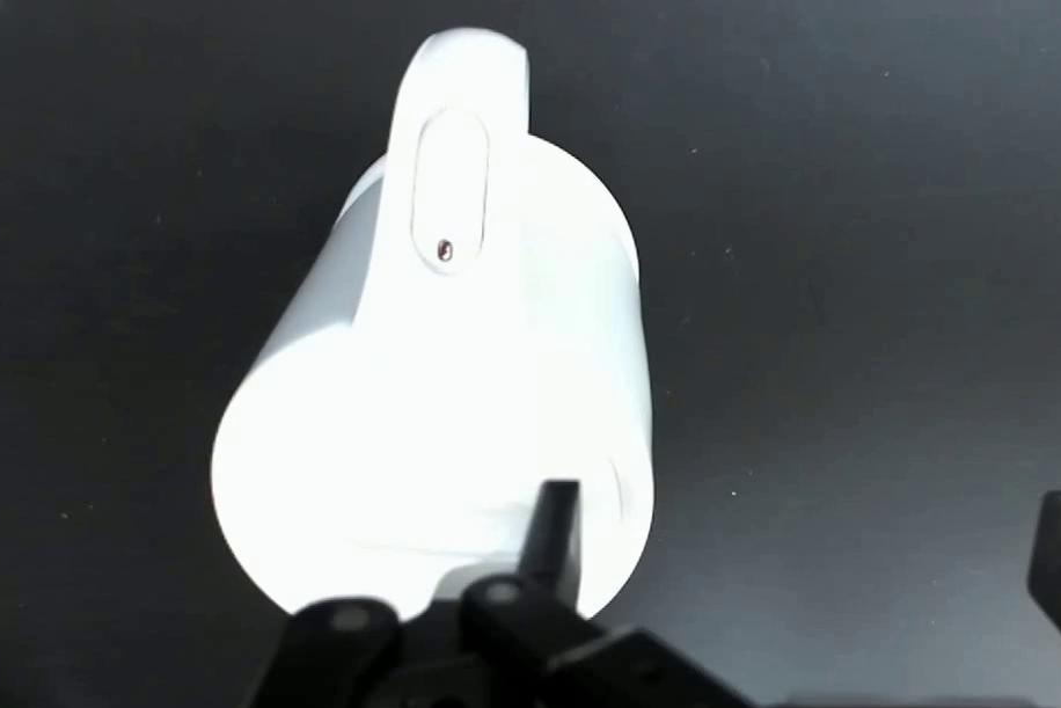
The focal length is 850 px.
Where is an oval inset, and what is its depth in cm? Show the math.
Position in the image: (448, 187)
Edge pixels: (445, 266), (455, 111)
Apparent span = √((455 - 445)² + (266 - 111)²) = 155 px
Real span ≈ 3.7 cm
Distance = focal length × real span / apparent span = 850 × 3.7 / 155 = 20.3 cm
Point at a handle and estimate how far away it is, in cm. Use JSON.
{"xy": [468, 68], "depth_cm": 21.5}
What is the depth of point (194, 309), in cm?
39.4
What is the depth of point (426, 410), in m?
0.22
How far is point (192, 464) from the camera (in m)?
0.44
